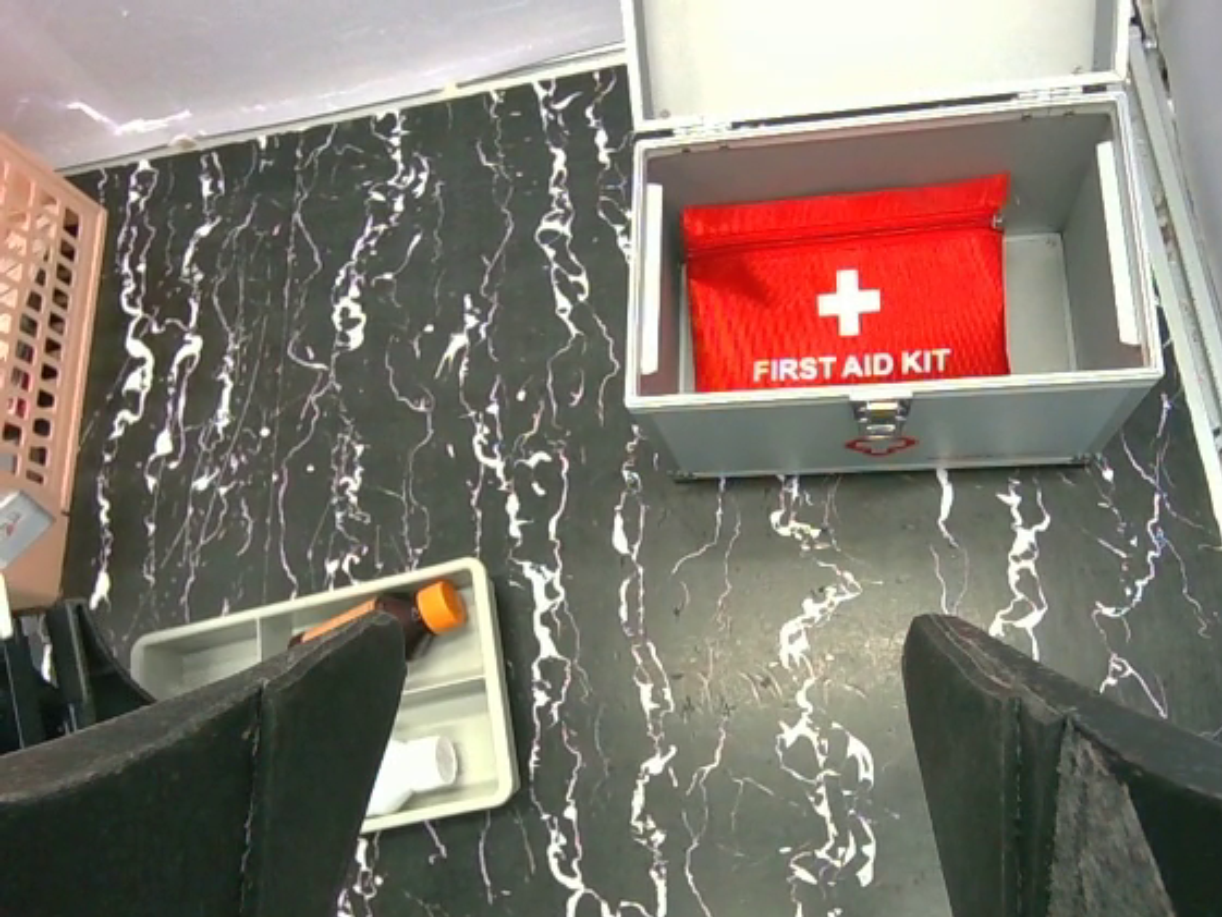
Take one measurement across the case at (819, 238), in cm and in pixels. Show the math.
Actual size ≈ 25.2 cm
Edges: (632, 238), (1142, 238)
Apparent size = 1142 - 632 = 510 px
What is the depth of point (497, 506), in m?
0.555
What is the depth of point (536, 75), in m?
0.644
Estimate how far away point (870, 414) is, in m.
0.414
